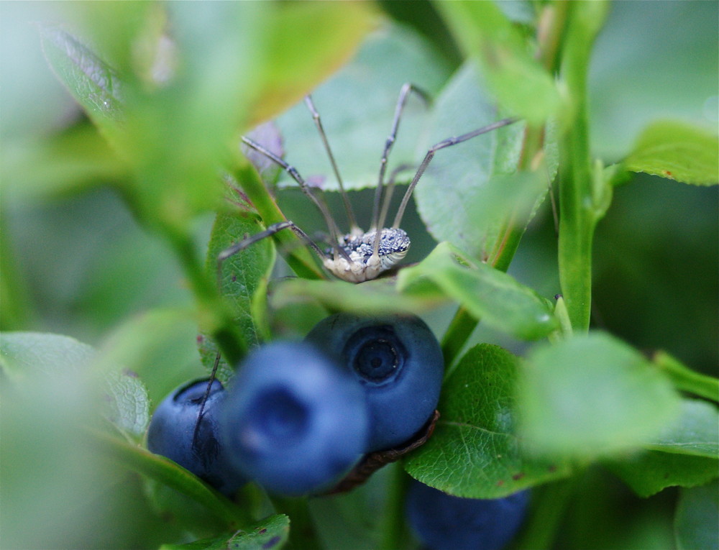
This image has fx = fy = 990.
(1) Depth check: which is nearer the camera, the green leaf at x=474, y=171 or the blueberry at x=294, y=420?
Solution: the blueberry
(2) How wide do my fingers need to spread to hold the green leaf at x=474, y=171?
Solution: around 1.1 centimetres
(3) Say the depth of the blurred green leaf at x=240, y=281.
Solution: around 6.6 centimetres
